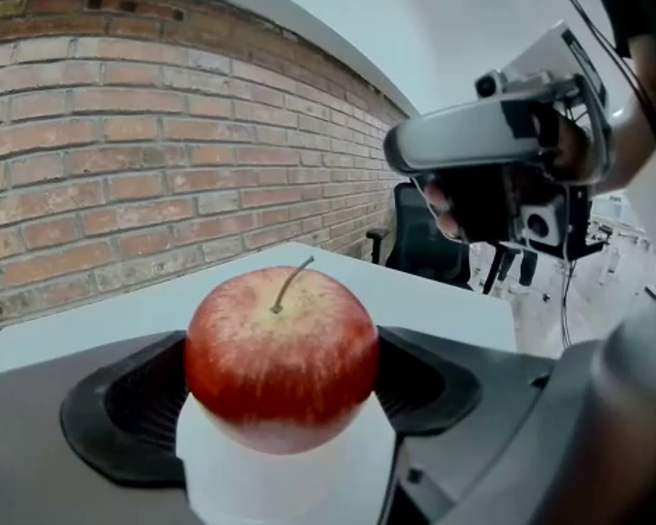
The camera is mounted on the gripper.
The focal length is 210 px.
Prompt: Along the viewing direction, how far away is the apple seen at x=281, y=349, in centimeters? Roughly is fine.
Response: about 6 centimeters

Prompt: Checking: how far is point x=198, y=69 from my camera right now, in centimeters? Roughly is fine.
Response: about 29 centimeters

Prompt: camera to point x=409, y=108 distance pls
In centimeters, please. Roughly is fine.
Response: about 118 centimeters

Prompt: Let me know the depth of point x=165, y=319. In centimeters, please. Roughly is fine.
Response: about 28 centimeters

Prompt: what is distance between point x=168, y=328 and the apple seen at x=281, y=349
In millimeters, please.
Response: about 312 millimeters

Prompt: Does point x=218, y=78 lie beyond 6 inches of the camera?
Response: yes

